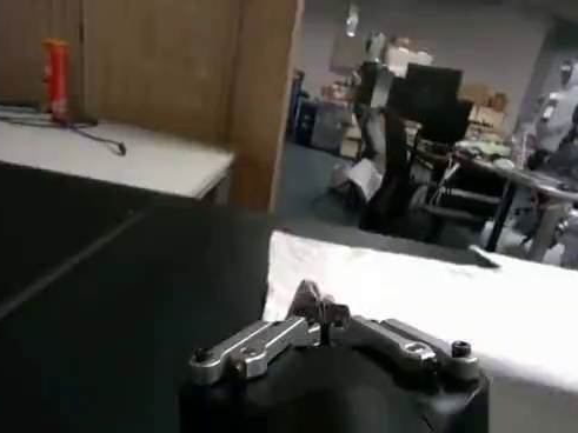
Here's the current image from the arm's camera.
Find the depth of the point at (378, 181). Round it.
365 cm
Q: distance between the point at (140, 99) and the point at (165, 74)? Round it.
13 cm
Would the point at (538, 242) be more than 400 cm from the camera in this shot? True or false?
false
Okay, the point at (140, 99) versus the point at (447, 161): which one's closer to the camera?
the point at (140, 99)
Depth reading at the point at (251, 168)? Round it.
124 cm
